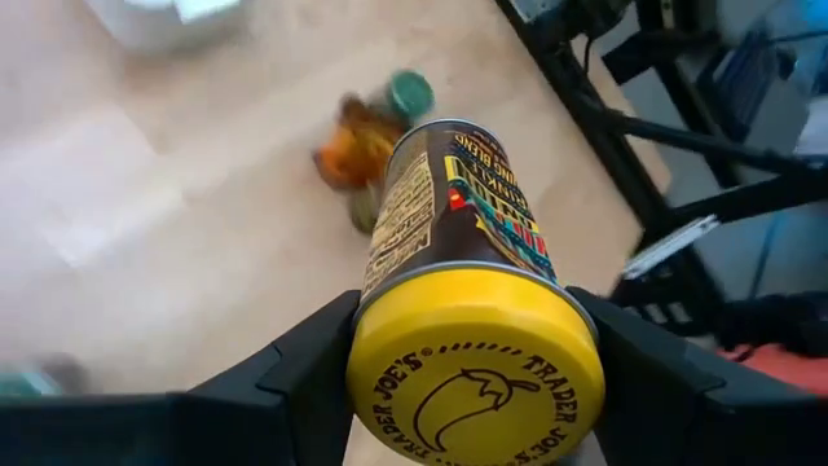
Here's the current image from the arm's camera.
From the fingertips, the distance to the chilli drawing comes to 39 millimetres.
